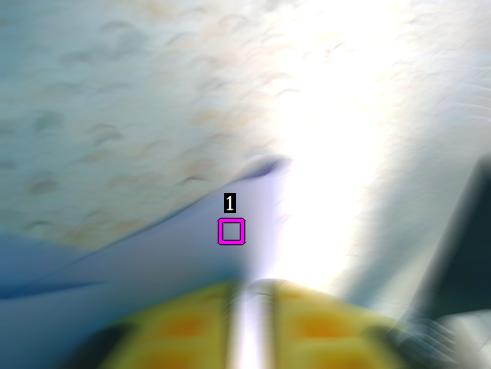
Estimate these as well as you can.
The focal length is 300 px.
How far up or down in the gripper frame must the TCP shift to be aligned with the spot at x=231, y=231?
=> Shift 1.0 inches up to line up.
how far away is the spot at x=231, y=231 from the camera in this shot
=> 3.2 inches.
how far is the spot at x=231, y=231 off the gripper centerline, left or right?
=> Just about 0.2 inches left.
